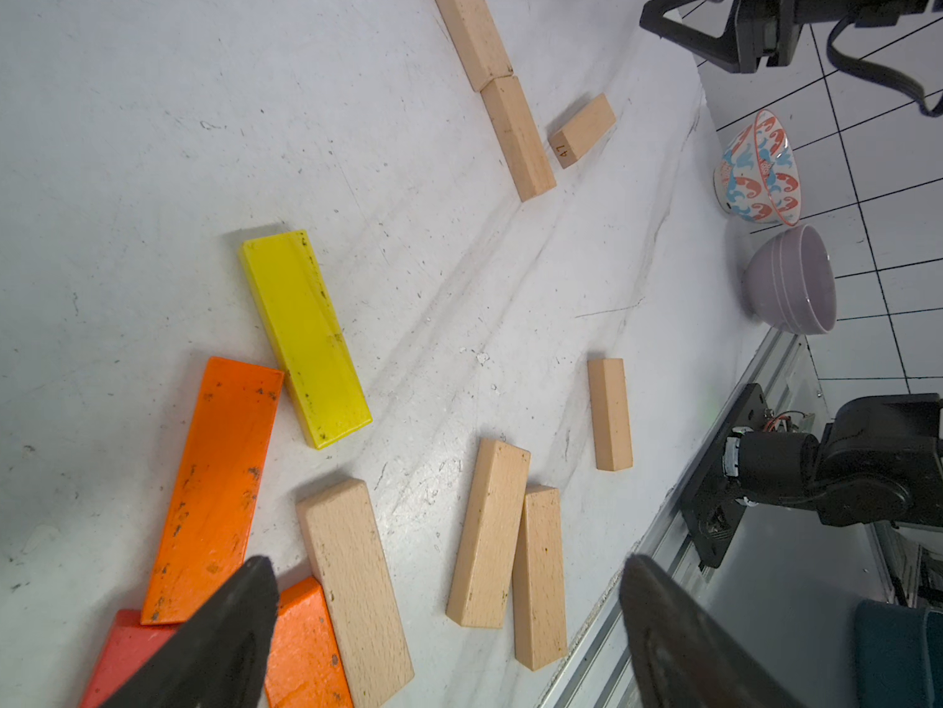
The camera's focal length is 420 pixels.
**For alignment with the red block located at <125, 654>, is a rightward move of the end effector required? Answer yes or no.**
No.

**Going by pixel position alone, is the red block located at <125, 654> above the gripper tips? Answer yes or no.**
No.

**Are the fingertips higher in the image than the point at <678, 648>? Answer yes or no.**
Yes.

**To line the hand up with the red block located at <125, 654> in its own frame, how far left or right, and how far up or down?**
Left: 10.4 centimetres / down: 6.2 centimetres.

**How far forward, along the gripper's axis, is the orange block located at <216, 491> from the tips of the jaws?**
5.4 centimetres.

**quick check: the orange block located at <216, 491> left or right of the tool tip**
Left.

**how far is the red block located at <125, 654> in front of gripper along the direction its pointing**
1.7 centimetres.

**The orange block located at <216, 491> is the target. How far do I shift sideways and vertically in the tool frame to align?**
Left: 8.4 centimetres / down: 3.2 centimetres.

